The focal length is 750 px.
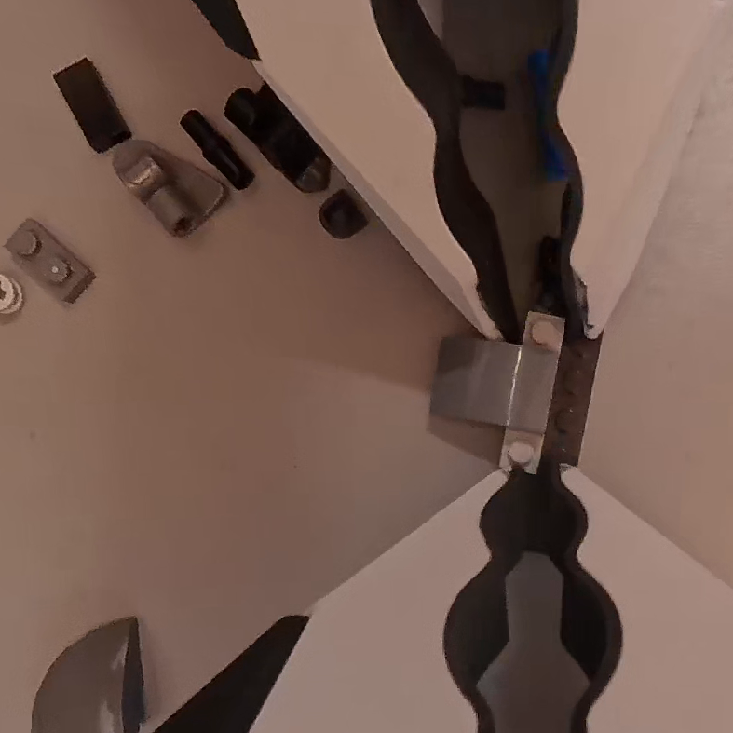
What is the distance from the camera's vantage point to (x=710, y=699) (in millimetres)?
70

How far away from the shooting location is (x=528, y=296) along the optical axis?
0.533ft

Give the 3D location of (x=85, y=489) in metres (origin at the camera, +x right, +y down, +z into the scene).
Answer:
(-0.058, 0.029, 0.176)

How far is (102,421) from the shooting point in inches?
7.00

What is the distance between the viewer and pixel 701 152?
159 mm

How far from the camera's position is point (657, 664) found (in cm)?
7.6

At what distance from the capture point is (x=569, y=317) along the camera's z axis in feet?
0.509

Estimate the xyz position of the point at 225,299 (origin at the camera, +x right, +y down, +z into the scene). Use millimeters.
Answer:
(-27, -12, 176)

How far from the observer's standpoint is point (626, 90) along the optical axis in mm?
111

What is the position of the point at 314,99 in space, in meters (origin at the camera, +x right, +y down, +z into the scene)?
(-0.005, -0.036, 0.125)

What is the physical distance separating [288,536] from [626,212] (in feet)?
0.310

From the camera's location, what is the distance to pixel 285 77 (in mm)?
124

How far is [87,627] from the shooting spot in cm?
17.1
